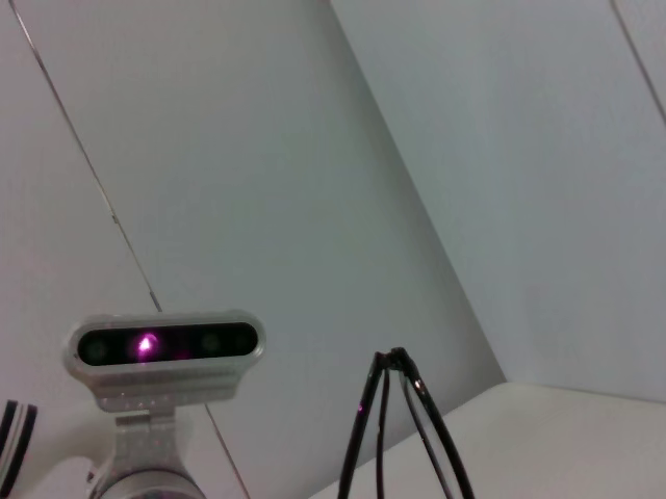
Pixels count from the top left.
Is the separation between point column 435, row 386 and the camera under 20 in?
nope

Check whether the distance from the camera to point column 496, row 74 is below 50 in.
yep

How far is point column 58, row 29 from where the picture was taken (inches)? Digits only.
28.3

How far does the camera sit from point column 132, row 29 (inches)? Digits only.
29.4

